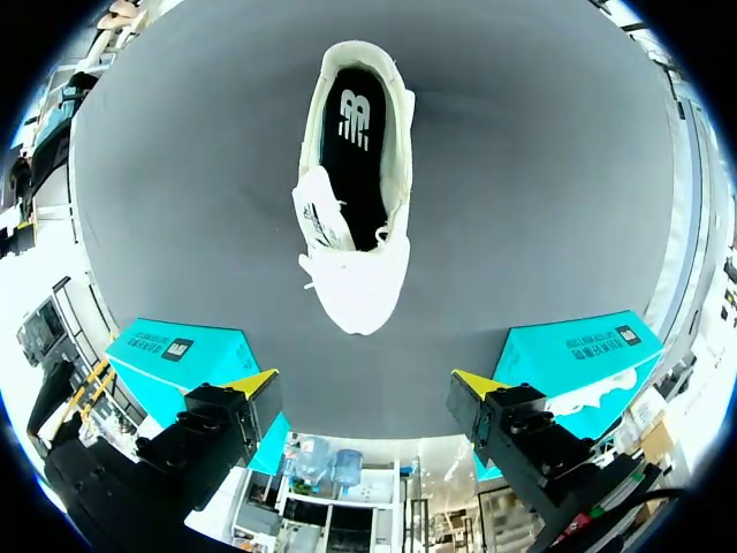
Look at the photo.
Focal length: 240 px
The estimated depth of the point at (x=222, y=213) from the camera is 271 millimeters.
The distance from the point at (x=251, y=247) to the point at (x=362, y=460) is 2633 millimeters.
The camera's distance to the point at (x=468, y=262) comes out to 278 millimeters.
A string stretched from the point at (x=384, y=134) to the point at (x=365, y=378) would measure 349 millimeters.
